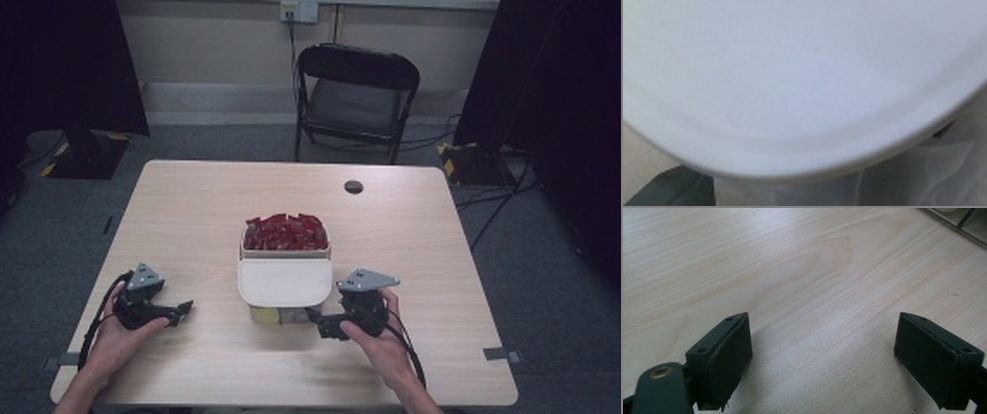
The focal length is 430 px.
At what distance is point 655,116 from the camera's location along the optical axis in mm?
85

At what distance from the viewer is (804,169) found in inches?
2.70

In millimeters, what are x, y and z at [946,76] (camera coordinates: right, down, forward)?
(24, -4, 71)

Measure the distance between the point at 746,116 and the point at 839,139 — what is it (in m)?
0.020

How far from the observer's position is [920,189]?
9.9cm

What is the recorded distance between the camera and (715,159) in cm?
7.4

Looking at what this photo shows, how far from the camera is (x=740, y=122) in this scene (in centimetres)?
7.9

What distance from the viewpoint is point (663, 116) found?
0.085 meters

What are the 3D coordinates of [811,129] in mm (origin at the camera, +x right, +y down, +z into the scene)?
(1, 5, 73)

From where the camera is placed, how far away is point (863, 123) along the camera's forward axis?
7.0cm

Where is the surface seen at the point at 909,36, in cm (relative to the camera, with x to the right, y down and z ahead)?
(2.0, -1.2, 8.2)

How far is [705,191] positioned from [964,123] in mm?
57

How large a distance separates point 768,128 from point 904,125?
0.024 metres

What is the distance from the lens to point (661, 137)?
0.265 ft

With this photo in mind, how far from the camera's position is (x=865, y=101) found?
0.074 meters
